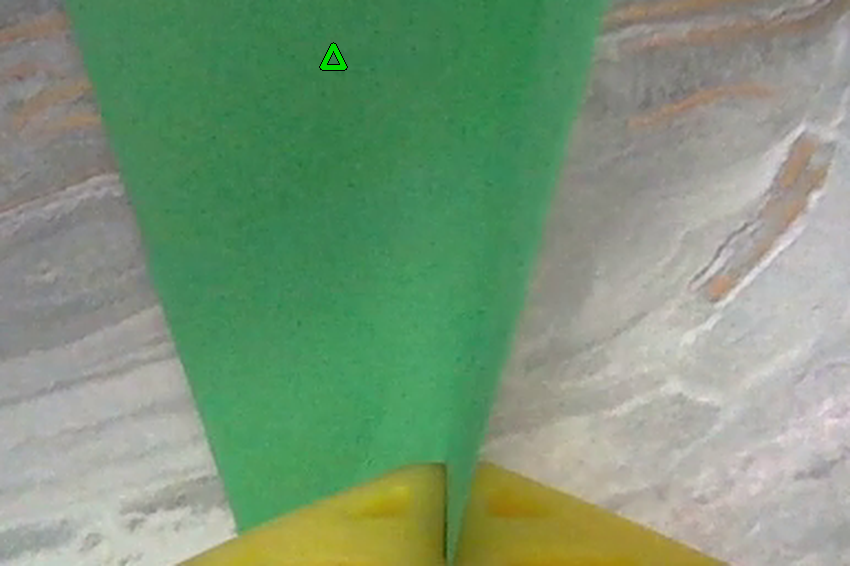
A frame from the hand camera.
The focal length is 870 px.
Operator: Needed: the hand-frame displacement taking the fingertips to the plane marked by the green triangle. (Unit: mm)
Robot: 13 to the left / 42 up / 28 forward
